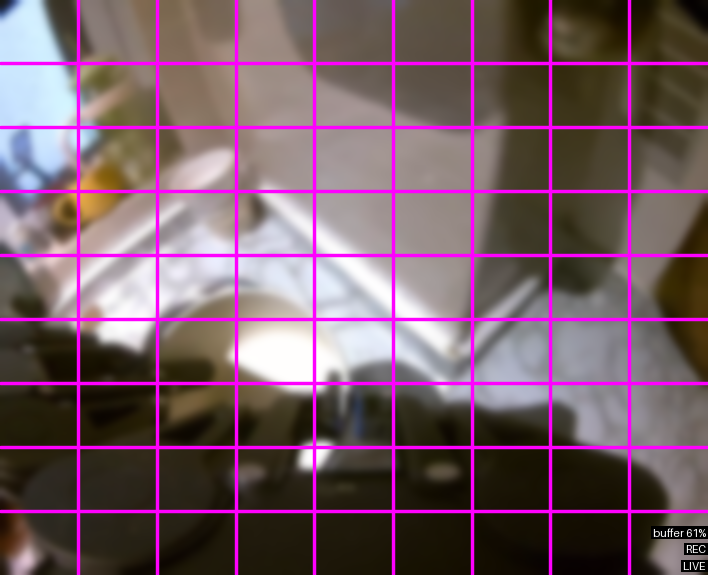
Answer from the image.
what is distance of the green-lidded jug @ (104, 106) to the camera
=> About 31.7 centimeters.
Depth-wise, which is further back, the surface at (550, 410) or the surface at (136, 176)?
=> The surface at (136, 176).
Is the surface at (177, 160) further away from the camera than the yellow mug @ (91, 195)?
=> Yes.
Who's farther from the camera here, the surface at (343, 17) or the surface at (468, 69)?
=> The surface at (343, 17).
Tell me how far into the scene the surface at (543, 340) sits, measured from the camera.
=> About 34.5 centimeters.
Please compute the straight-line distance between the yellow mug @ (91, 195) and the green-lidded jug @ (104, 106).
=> About 15.2 centimeters.
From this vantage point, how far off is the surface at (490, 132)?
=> About 13.8 centimeters.
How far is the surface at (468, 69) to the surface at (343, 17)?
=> About 9.5 centimeters.
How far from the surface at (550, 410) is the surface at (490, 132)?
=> About 29.8 centimeters.
